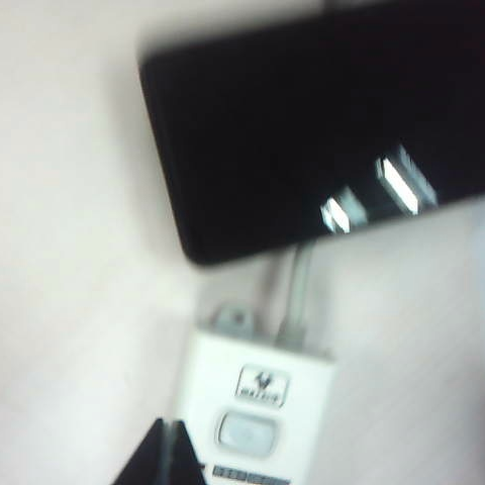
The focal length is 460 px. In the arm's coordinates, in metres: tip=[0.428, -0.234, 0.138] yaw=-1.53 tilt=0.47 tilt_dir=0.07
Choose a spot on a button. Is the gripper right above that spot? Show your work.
Button: at (244, 433)
Going straight down, the gripper lands at: (190, 340)
Error right in the picture ≈ 0.021 m
Error up in the picture ≈ -0.034 m
Picture right, in the arm's axes = (cos(yaw), sin(yaw)) = (cos(-1.53), sin(-1.53)) = (0.041, -0.999)
Picture up, in the arm's axes = (-sin(yaw), cos(yaw)) = (0.999, 0.041)
Move = error right × picture right + error up × picture up = 0.021 × (0.041, -0.999) + (-0.034) × (0.999, 0.041) = (-0.033, -0.022) m
Target = tip + move = (0.428, -0.234) + (-0.033, -0.022) = (0.395, -0.256) m
Length of the move = √((-0.033)² + (-0.022)²) = 0.040 m
Lined up (within 0.02 m)? 0.040 ≥ 0.02, so no
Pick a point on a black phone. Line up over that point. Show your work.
Black phone: at (282, 116)
Going straight down, the gripper lands at: (190, 340)
Error right in the picture ≈ 0.031 m
Error up in the picture ≈ 0.083 m
Picture right, in the arm's axes = (cos(yaw), sin(yaw)) = (cos(-1.53), sin(-1.53)) = (0.041, -0.999)
Picture up, in the arm's axes = (-sin(yaw), cos(yaw)) = (0.999, 0.041)
Move = error right × picture right + error up × picture up = 0.031 × (0.041, -0.999) + 0.083 × (0.999, 0.041) = (0.084, -0.028) m
Target = tip + move = (0.428, -0.234) + (0.084, -0.028) = (0.512, -0.262) m
Length of the move = √(0.084² + (-0.028)²) = 0.089 m
Lined up already (within 0.02 m)? 0.089 ≥ 0.02, so no
